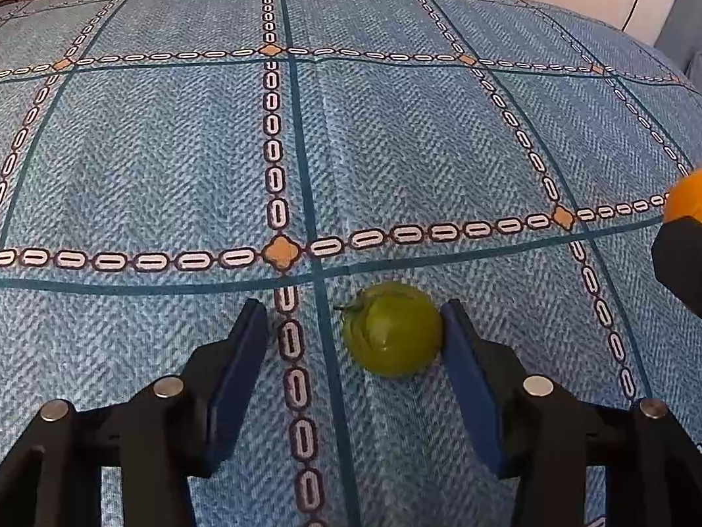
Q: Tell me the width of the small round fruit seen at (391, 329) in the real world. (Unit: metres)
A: Just about 0.029 metres.
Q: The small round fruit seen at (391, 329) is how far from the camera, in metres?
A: Maybe 0.107 metres.
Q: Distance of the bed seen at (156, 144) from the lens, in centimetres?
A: I'd say 16.1 centimetres.
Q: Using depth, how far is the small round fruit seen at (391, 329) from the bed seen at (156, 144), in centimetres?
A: Straight line: 12.5 centimetres.
